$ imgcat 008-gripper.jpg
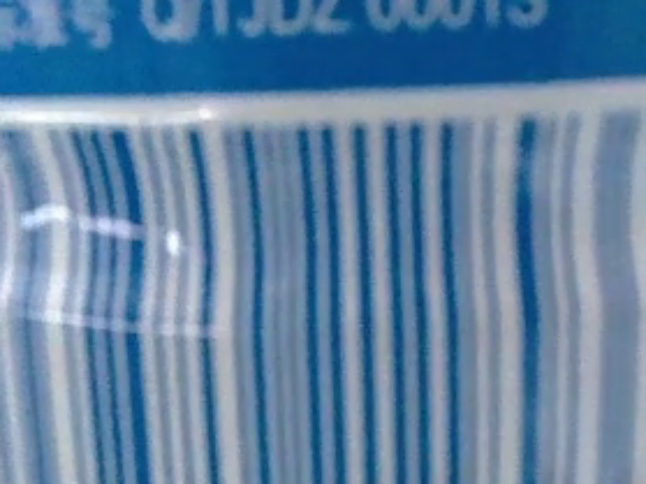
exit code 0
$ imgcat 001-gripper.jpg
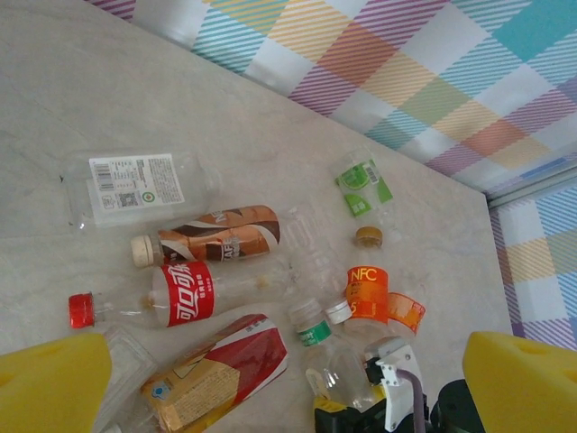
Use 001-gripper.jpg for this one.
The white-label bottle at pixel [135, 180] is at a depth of 14 inches.
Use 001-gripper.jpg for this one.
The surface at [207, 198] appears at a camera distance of 16 inches.
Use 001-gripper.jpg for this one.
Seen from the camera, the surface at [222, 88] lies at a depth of 21 inches.
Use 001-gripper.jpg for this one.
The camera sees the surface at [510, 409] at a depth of 3 inches.
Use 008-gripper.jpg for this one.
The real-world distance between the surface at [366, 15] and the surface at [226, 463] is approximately 1 inch.
